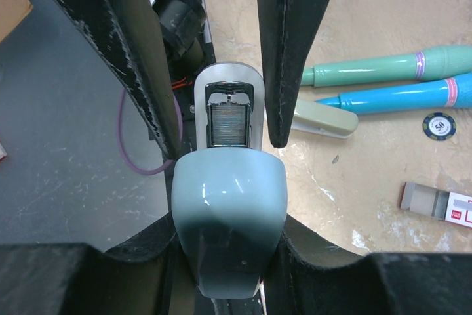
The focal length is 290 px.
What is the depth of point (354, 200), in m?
0.38
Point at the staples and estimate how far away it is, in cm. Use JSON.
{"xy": [228, 126], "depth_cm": 10.6}
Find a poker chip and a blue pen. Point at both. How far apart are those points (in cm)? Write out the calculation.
Poker chip: pixel (439, 126), depth ~ 38.1 cm
Blue pen: pixel (408, 92), depth ~ 36.9 cm
Difference in the image plane ~ 6.6 cm
Depth difference = 38.1 - 36.9 = 1.2 cm
Straight-line distance = sqrt(difference in the image plane**2 + depth difference**2) = sqrt(6.6**2 + 1.2**2) = 6.7 cm
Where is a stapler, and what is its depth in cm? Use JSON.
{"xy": [227, 197], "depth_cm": 6.2}
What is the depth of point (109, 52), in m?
0.08
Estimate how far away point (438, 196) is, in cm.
36.0
